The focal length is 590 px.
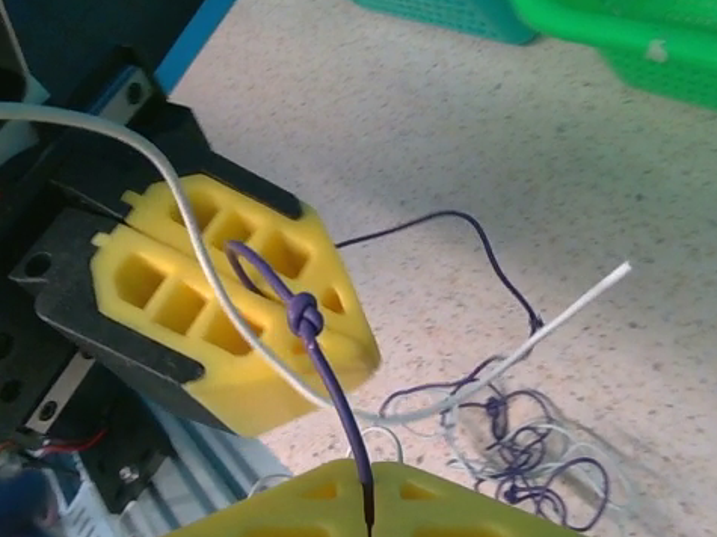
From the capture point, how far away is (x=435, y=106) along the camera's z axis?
435mm

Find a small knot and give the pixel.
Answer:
(302, 311)

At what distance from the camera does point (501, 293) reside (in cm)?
34.8

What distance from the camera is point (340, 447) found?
1.204 ft

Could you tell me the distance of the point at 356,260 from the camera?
0.419m

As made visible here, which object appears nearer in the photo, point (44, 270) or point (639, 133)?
point (44, 270)

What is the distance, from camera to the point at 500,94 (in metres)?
0.407

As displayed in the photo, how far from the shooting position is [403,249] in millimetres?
400

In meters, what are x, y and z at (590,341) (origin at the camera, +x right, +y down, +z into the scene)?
(0.122, 0.038, 0.309)

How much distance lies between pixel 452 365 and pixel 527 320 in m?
0.051

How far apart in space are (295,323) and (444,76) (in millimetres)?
367

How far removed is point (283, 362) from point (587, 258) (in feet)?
0.829

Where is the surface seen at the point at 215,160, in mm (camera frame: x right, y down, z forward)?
(-34, -26, 140)

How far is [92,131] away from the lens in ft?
0.464

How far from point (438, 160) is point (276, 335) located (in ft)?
1.025

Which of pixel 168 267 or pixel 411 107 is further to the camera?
pixel 411 107

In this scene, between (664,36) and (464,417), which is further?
(464,417)

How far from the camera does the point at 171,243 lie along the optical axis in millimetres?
129
